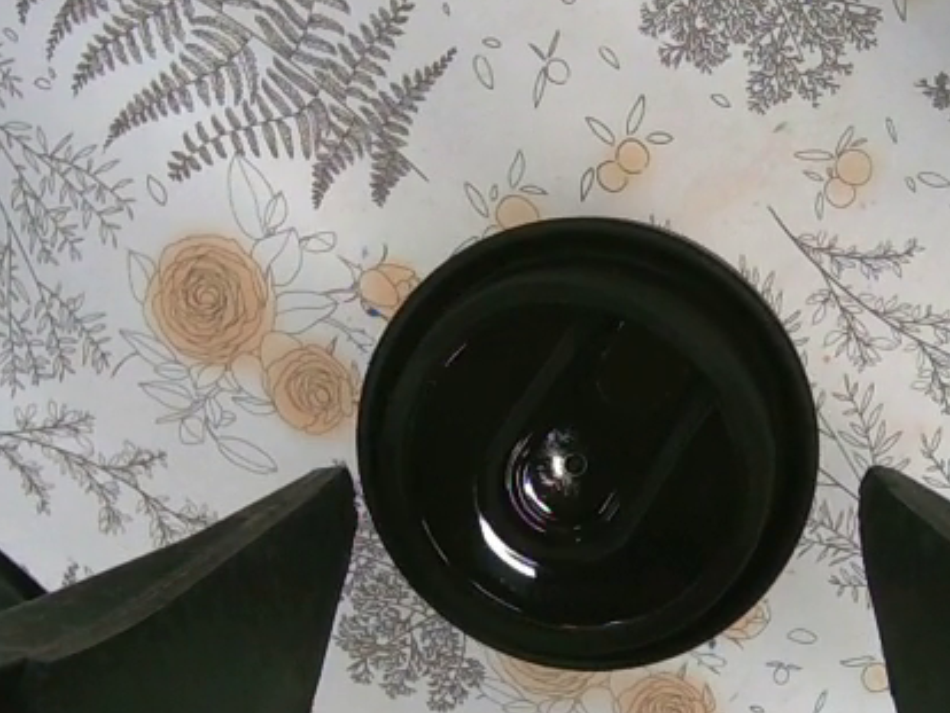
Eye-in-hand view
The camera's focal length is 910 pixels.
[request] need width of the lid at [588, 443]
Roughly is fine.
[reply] 0.09 m
